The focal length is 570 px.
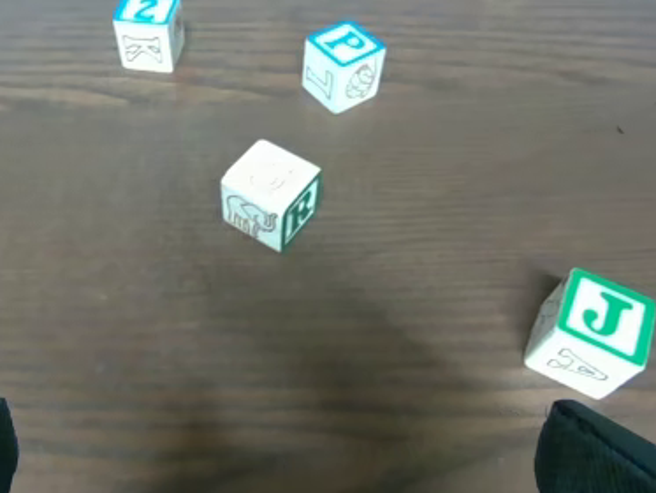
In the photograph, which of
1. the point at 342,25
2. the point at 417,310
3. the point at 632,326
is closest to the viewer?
the point at 632,326

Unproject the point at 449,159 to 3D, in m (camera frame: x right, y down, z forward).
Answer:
(0.059, -0.043, 0.286)

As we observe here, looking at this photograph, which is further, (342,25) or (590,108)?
(590,108)

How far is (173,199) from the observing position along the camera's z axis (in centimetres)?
25.4

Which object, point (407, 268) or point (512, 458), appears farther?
point (407, 268)

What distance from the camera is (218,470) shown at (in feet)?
0.63

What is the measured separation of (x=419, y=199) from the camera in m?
0.27

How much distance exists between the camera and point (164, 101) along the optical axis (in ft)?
0.95

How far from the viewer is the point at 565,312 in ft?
0.68

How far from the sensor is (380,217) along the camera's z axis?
0.26 m

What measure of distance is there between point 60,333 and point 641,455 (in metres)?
0.20

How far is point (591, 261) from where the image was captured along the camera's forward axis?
0.26m

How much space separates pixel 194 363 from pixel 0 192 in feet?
0.41

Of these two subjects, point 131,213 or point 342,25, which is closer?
point 131,213

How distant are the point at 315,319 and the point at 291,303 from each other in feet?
0.04

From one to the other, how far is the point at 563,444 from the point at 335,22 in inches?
11.87

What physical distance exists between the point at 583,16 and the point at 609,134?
10.7 centimetres

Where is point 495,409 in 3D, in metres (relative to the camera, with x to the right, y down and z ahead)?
(0.060, 0.059, 0.216)

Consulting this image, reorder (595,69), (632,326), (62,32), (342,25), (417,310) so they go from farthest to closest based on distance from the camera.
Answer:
(595,69) > (62,32) > (342,25) > (417,310) > (632,326)

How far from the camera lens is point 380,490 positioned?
0.20m

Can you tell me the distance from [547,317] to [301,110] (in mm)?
155

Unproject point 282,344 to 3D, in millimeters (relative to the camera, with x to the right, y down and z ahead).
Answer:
(-18, 37, 221)

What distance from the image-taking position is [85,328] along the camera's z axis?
21.4 cm
